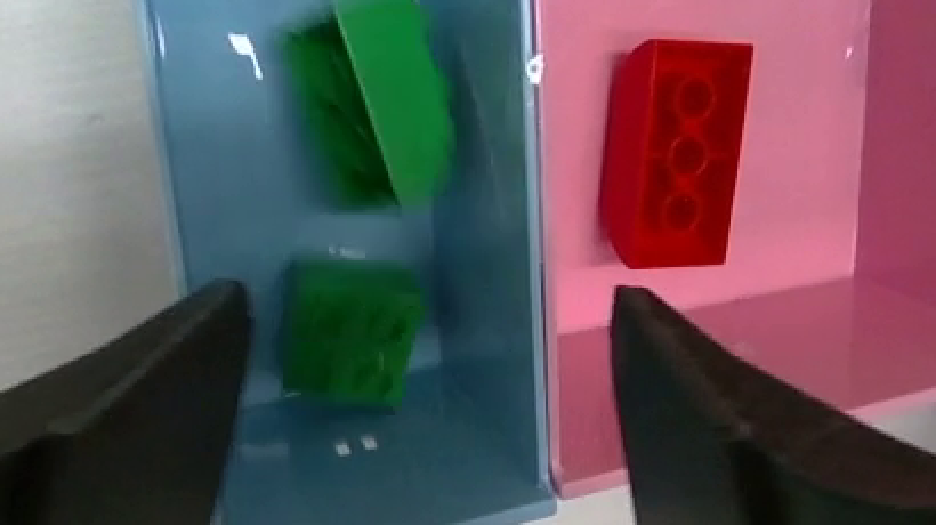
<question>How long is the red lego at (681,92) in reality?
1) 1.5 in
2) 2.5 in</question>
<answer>2</answer>
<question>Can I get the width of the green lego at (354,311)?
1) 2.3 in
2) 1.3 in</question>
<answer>2</answer>
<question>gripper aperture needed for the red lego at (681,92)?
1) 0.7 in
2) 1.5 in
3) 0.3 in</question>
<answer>2</answer>
